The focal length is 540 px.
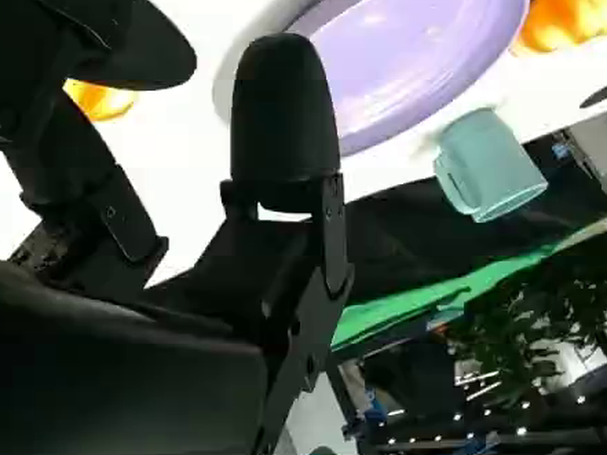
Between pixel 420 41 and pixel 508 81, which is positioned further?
pixel 508 81

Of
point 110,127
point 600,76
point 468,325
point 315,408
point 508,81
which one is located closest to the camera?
point 110,127

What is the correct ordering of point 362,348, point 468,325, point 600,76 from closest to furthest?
point 600,76 < point 362,348 < point 468,325

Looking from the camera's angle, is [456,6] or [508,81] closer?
[456,6]

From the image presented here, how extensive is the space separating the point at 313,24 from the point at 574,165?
3.376 feet

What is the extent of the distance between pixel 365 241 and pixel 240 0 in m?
0.774

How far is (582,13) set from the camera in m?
0.352

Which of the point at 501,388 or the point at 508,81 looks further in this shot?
the point at 501,388

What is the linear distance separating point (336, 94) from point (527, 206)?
2.790 ft

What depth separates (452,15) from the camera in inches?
13.45

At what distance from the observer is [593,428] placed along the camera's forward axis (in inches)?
166.70

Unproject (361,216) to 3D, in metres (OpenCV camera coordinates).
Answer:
(0.107, -0.021, 1.020)

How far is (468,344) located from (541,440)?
1.648 m

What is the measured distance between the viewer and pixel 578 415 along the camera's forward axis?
4337mm

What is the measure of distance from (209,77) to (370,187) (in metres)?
0.353

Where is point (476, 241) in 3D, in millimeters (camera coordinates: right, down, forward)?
(334, 26, 1061)

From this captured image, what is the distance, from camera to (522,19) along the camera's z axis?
13.32 inches

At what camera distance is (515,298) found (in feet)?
11.314

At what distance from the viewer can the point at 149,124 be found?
0.314 m

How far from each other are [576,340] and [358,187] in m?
3.281

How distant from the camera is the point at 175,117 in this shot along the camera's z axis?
320 millimetres

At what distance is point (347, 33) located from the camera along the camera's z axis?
0.311m

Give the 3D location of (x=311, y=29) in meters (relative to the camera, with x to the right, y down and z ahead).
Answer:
(0.004, -0.098, 0.263)
